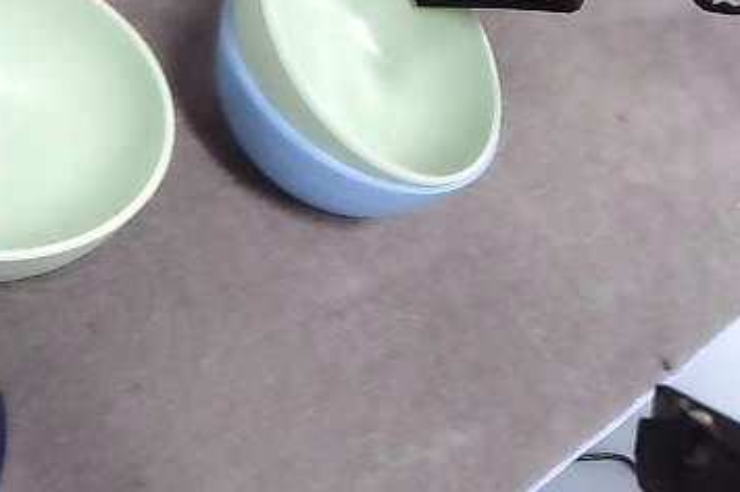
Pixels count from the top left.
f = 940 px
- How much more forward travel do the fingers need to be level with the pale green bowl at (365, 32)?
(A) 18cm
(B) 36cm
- (B) 36cm
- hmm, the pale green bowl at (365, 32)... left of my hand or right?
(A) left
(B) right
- (B) right
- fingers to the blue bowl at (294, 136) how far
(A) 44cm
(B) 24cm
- (B) 24cm
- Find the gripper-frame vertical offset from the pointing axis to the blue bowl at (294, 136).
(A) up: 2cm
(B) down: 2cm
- (B) down: 2cm
